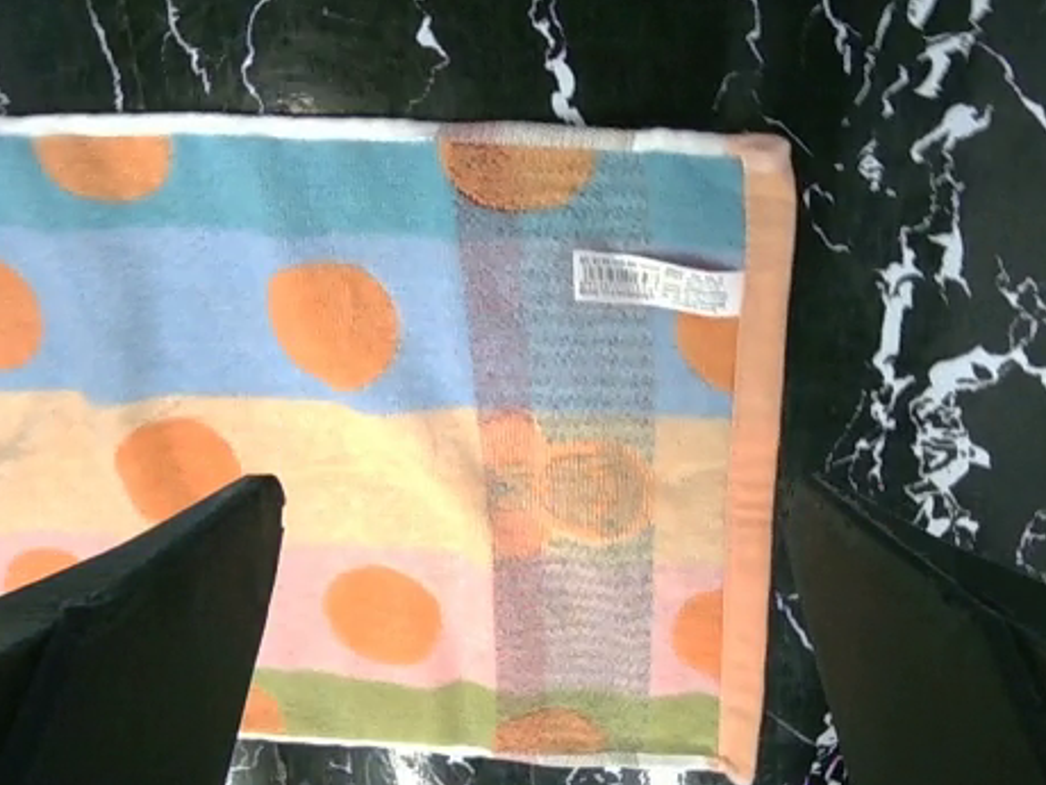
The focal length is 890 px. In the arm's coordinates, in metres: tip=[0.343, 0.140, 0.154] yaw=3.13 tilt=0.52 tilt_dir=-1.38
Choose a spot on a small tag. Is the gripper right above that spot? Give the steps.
Small tag: at (605, 276)
Spot straight below the gripper: (585, 283)
Gap right in the image ≈ 0.006 m
Gap up in the image ≈ 0.002 m
Image right, in the arm's axes = (cos(yaw), sin(yaw)) = (cos(3.13), sin(3.13)) = (-1.000, 0.012)
Image up, in the arm's axes = (-sin(yaw), cos(yaw)) = (-0.012, -1.000)
Move = gap right × image right + gap up × image up = 0.006 × (-1.000, 0.012) + 0.002 × (-0.012, -1.000) = (-0.006, -0.002) m
Target = tip + move = (0.343, 0.140) + (-0.006, -0.002) = (0.337, 0.138) m
Length of the move = √((-0.006)² + (-0.002)²) = 0.006 m
Lined up (within 0.02 m)? 0.006 < 0.02, so yes
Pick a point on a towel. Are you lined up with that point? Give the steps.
Towel: at (494, 344)
Spot straight below the gripper: (585, 283)
Gap right in the image ≈ -0.030 m
Gap up in the image ≈ -0.021 m
Image right, in the arm's axes = (cos(yaw), sin(yaw)) = (cos(3.13), sin(3.13)) = (-1.000, 0.012)
Image up, in the arm's axes = (-sin(yaw), cos(yaw)) = (-0.012, -1.000)
Move = gap right × image right + gap up × image up = -0.030 × (-1.000, 0.012) + (-0.021) × (-0.012, -1.000) = (0.030, 0.021) m
Target = tip + move = (0.343, 0.140) + (0.030, 0.021) = (0.373, 0.161) m
Length of the move = √(0.030² + 0.021²) = 0.037 m
Lined up (within 0.02 m)? 0.037 ≥ 0.02, so no
